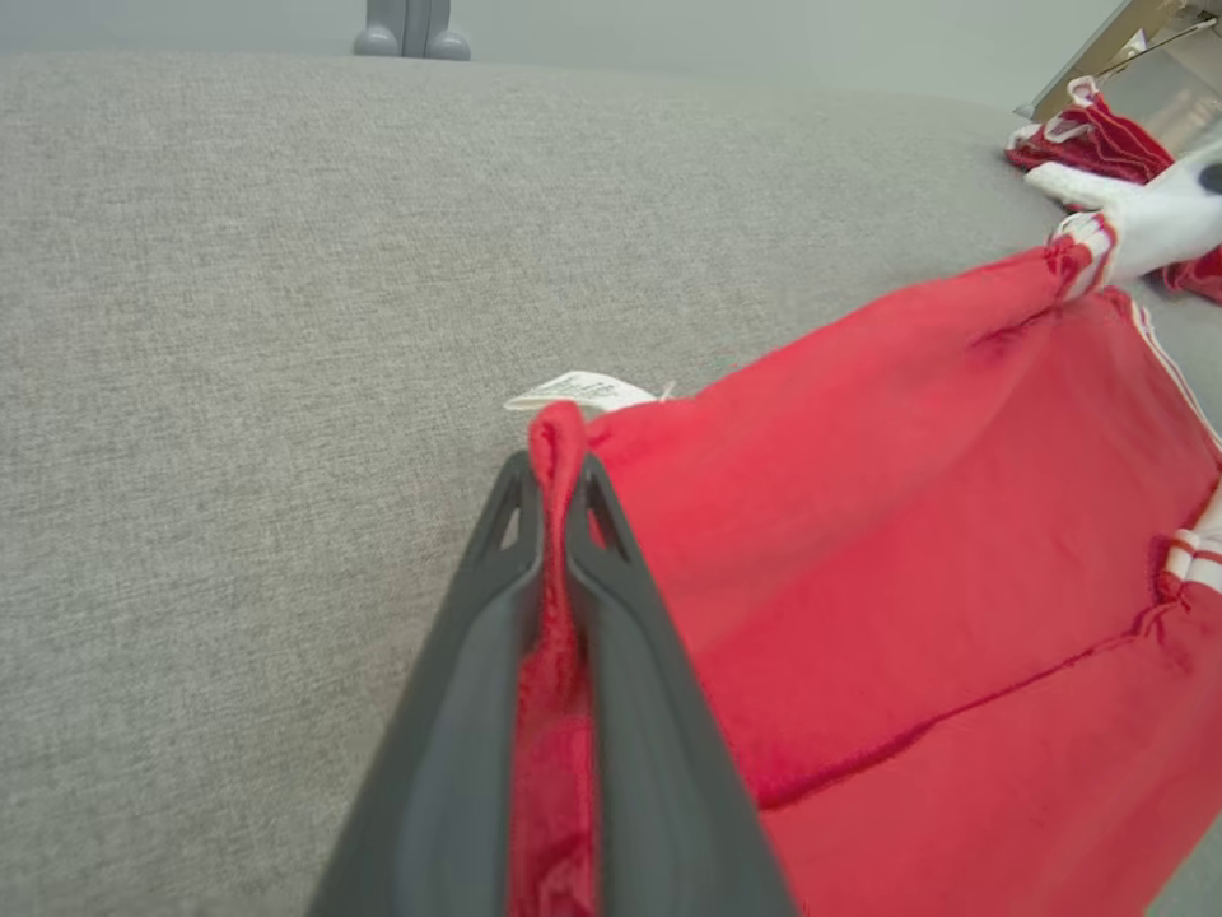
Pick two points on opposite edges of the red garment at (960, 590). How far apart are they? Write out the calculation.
Actual size ~ 18.6 cm
Edge pixels: (783, 349), (1168, 874)
Apparent size = sqrt((1168 - 783)**2 + (874 - 349)**2) = 651 px
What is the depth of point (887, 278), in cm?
27.7
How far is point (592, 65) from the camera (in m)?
0.632
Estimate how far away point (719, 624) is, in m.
0.167
